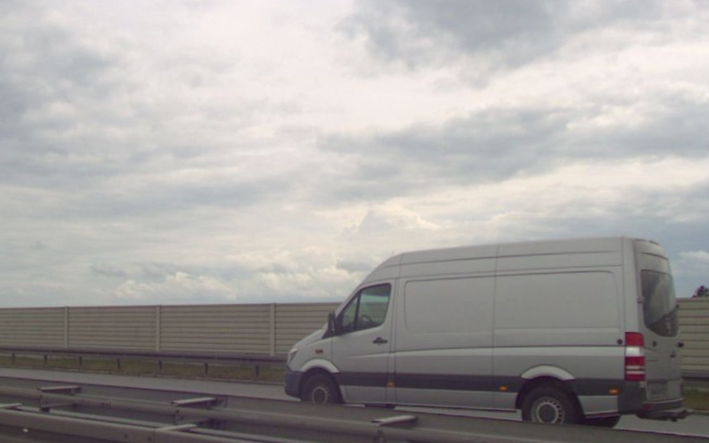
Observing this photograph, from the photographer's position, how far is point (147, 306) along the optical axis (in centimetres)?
2811

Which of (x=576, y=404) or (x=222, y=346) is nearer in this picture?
(x=576, y=404)

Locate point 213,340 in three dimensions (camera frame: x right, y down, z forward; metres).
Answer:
(-4.60, 3.73, 26.46)

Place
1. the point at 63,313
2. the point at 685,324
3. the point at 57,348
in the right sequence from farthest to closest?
the point at 63,313, the point at 57,348, the point at 685,324

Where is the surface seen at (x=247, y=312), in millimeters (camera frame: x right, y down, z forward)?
(-3394, 2792, 25782)

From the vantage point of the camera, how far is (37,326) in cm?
3138

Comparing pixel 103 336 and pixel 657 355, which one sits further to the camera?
pixel 103 336

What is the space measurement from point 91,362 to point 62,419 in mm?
17510

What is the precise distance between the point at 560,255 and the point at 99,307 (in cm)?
2191

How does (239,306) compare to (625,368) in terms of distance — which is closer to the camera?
(625,368)

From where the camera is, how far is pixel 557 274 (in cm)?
1129

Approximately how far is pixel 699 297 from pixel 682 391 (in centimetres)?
109

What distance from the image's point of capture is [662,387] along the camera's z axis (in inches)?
407

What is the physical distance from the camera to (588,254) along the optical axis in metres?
11.2

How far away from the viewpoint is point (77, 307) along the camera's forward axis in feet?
98.8

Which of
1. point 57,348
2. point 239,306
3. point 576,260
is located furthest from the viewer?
point 57,348

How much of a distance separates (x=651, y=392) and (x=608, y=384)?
0.51 m

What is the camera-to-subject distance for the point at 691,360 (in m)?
10.2

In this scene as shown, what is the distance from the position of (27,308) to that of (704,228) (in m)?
27.5

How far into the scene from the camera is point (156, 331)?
2778 centimetres

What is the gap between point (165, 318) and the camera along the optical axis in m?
27.7

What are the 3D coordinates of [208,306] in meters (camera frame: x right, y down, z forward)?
(-4.79, 2.68, 26.65)

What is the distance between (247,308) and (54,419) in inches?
562
